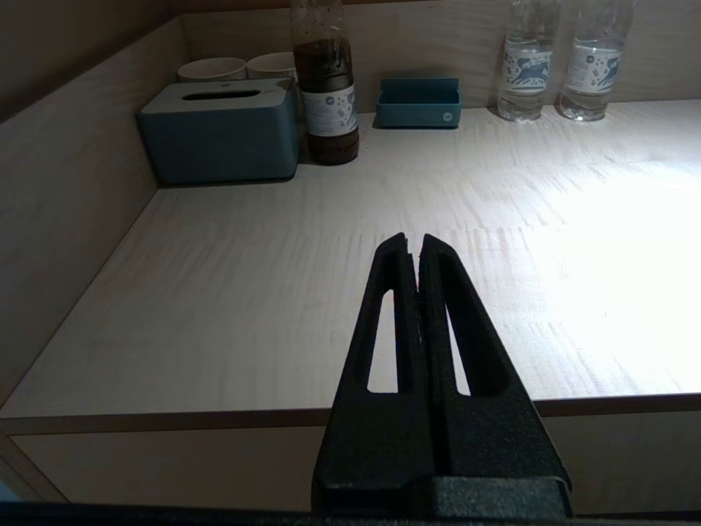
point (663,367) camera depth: 30.1 cm
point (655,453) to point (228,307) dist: 33.3 cm
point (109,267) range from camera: 42.3 cm
